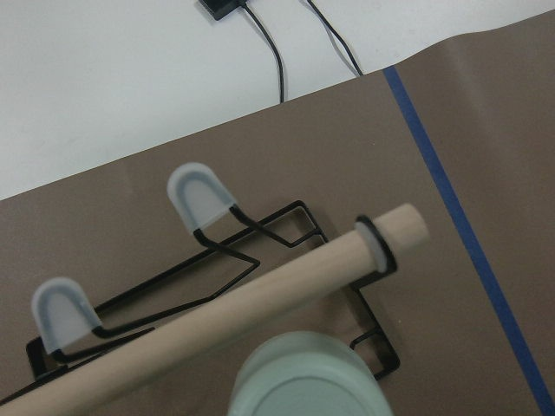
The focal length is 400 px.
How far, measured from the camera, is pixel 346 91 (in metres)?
0.332

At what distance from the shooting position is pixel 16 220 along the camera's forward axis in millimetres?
333

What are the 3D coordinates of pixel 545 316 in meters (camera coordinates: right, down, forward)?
(0.185, 0.074, 0.276)

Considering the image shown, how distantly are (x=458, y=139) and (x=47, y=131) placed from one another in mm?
440

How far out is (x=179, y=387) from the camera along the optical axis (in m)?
0.286

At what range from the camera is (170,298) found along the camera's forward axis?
304 millimetres

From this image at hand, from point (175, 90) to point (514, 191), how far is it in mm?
362

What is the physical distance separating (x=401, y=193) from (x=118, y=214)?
0.738 feet

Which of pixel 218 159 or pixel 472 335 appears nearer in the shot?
pixel 472 335

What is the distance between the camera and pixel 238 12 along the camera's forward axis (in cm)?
48.6

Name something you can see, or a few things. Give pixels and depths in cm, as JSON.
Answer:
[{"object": "wooden bar", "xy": [259, 299], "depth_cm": 12.0}]

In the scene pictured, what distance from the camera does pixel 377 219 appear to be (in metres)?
0.122

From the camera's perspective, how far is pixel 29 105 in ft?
1.577

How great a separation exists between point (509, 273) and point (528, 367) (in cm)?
6.3

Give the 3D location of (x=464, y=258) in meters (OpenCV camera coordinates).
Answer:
(0.135, 0.035, 0.291)

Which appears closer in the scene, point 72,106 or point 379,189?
point 379,189

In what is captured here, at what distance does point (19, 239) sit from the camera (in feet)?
1.078

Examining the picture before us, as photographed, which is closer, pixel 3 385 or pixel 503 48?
pixel 3 385
